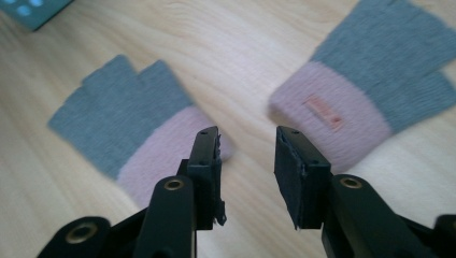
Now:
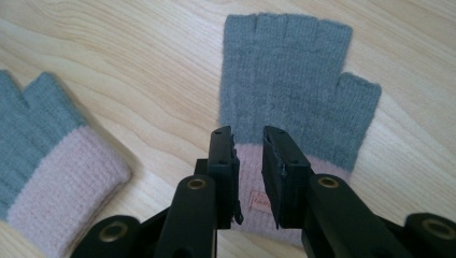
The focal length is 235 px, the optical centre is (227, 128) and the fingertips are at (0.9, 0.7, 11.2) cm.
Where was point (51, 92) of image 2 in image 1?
[165, 76]
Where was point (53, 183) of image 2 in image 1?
[164, 150]
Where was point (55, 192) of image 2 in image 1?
[166, 158]
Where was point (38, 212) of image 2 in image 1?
[148, 173]
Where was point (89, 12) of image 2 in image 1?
[202, 17]
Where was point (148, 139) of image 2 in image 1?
[246, 126]
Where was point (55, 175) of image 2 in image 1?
[167, 144]
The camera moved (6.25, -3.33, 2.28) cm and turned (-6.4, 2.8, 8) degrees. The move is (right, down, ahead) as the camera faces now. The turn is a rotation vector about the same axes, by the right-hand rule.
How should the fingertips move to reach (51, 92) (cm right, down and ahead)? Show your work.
Match in image 1: (165, 76)
Lens distortion: small
With the camera's turn undone = (165, 76) rotated by (6.4, -2.8, -8) degrees = (142, 57)
Disparity in x = 142 − 51 = 91 px
Pixels from centre = 142 − 227 = -85 px
Depth = (focal length × move right − pixels from centre × move ahead) / disparity = (235 × 6.25 − (-85) × 2.28) / 91 = (1468.75 − (-193.8)) / 91 = 1662.55 / 91 = 18.3 cm
Right of the camera ≈ -14.0 cm
Down from the camera ≈ -2.8 cm
From the fingertips = (right, down, depth) − fingertips = (-14.0, -2.8, 18.3) − (0.9, 0.7, 11.2) = (-14.9, -3.5, 7.1) cm
Between the fingers? no
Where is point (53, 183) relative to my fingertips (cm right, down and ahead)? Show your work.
Match in image 1: (164, 150)
Lens distortion: small
With the camera's turn undone = (164, 150) rotated by (6.4, -2.8, -8) degrees = (154, 133)
Disparity in x = 154 − 53 = 101 px
Pixels from centre = 154 − 227 = -73 px
Depth = (focal length × move right − pixels from centre × move ahead) / disparity = (235 × 6.25 − (-73) × 2.28) / 101 = (1468.75 − (-166.44)) / 101 = 1635.19 / 101 = 16.2 cm
Right of the camera ≈ -12.2 cm
Down from the camera ≈ 3.8 cm
From the fingertips = (right, down, depth) − fingertips = (-12.2, 3.8, 16.2) − (0.9, 0.7, 11.2) = (-13.1, 3.1, 5.0) cm
Between the fingers? no
